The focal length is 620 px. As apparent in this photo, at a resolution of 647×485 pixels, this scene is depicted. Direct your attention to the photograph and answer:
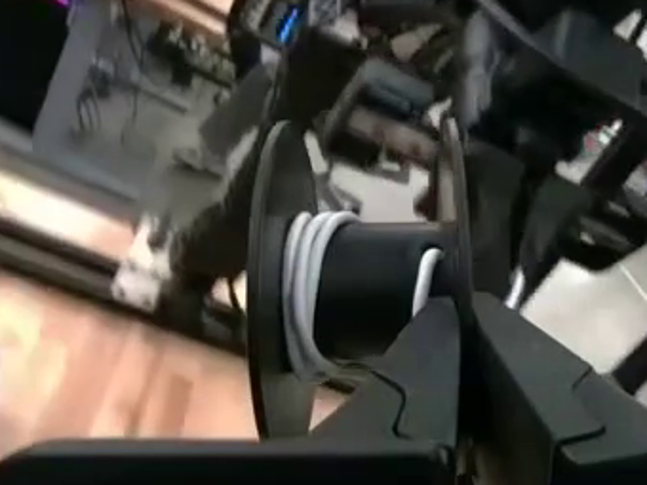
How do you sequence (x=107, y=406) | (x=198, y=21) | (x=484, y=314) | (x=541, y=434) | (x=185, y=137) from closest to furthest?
(x=541, y=434) → (x=484, y=314) → (x=107, y=406) → (x=198, y=21) → (x=185, y=137)

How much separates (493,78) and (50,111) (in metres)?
2.410

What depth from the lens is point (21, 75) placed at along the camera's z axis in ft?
7.822

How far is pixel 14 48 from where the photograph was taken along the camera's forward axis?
235.0 centimetres

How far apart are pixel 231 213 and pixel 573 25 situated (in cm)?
49.7

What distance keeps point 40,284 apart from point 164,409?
0.704ft

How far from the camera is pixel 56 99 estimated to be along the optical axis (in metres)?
2.380

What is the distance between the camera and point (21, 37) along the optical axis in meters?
2.326

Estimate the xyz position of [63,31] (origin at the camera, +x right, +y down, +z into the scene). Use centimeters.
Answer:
(-91.1, -75.0, 227.1)

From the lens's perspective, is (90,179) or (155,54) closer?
(90,179)

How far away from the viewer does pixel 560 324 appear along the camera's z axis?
11.097 ft

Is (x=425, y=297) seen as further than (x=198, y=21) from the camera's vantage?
No

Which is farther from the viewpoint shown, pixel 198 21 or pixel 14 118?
pixel 14 118

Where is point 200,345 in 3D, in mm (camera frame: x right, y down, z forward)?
(-151, 129, 810)

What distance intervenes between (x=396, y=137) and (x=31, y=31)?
2.383 meters

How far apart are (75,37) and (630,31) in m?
2.282

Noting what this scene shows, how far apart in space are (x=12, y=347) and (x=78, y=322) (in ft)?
0.262

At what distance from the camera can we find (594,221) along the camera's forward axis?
1.027 ft

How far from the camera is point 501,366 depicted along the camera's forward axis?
0.248 feet

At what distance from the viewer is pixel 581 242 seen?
1.071 feet

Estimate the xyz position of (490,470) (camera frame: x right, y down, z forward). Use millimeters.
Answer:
(23, 32, 85)

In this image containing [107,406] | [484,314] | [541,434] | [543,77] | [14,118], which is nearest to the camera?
[541,434]

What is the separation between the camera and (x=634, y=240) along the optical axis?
1.069ft
